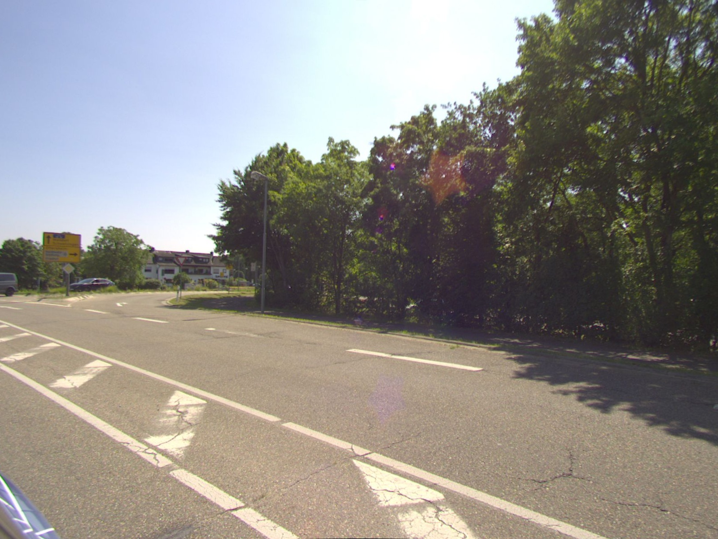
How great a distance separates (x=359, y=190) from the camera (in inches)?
932

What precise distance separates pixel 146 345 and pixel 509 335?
10650 mm

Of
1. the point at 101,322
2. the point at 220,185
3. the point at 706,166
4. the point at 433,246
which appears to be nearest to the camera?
the point at 706,166

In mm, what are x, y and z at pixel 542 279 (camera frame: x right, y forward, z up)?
(5867, 14264, -310)

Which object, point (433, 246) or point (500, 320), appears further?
point (433, 246)

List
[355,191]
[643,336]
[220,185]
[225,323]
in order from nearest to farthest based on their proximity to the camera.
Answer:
[643,336], [225,323], [355,191], [220,185]

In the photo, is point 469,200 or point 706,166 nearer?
point 706,166

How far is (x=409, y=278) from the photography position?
20.3 metres

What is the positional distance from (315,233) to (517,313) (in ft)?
43.0

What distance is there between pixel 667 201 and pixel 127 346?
14.0 m

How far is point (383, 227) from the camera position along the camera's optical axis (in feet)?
64.7

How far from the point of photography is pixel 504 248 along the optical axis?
16.3m

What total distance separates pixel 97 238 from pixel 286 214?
63977mm

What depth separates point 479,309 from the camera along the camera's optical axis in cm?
1624

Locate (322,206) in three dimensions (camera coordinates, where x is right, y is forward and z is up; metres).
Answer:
(-1.96, 24.28, 3.31)

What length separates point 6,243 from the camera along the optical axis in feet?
261

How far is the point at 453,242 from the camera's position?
1737 cm

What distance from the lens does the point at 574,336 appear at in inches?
540

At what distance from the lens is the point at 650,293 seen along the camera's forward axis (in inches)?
466

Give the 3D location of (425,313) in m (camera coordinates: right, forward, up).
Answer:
(2.80, 18.71, -1.78)

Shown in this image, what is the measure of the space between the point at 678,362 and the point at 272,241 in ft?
87.1

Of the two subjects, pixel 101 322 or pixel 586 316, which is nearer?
pixel 586 316

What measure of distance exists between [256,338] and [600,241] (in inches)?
484
